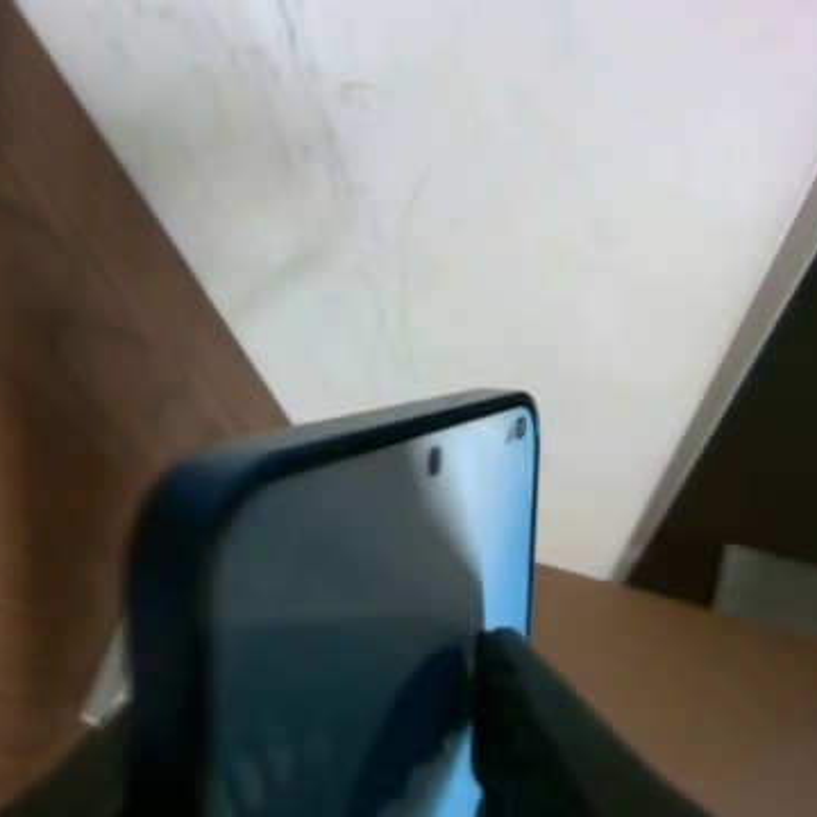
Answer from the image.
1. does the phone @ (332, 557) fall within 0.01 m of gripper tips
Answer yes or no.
No.
